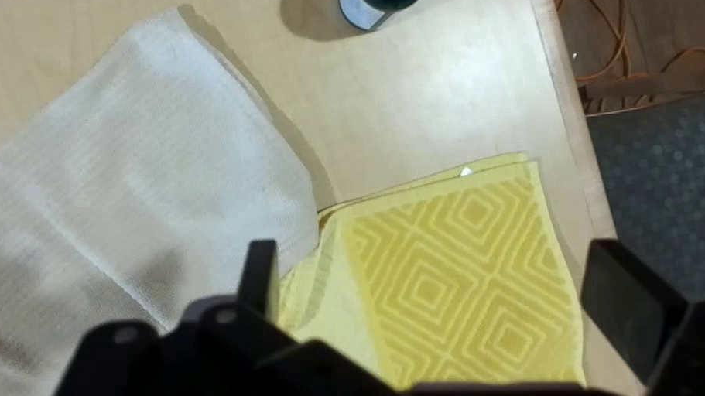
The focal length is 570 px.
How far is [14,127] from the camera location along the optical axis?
41.0cm

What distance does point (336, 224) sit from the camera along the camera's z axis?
45.1cm

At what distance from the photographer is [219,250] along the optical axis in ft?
1.430

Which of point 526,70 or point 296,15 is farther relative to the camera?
point 526,70

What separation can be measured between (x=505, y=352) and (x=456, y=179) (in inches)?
5.93

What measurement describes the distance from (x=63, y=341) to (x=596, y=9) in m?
1.300

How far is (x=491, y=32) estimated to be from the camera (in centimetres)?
46.5

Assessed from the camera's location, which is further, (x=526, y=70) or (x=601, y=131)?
(x=601, y=131)

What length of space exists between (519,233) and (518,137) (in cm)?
8.0

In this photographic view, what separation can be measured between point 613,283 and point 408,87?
0.331m

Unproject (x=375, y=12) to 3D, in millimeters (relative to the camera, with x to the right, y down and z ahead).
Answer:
(15, -125, 386)

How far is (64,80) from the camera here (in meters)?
0.412

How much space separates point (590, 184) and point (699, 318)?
1.323 ft

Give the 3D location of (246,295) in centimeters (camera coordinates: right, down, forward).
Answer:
(-2.4, 2.2, 12.5)

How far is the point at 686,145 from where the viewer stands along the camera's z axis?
33.29 inches

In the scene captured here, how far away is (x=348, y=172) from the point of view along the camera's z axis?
45.8cm

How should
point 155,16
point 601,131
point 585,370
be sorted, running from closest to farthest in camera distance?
point 155,16, point 585,370, point 601,131

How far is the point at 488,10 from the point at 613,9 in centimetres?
103.0

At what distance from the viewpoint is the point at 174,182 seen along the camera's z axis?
0.428 meters

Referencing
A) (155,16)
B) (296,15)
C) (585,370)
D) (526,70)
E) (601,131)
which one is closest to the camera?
(155,16)

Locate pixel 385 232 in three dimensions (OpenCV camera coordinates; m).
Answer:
(0.026, 0.028, 0.459)

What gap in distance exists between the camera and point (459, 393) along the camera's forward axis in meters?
0.097
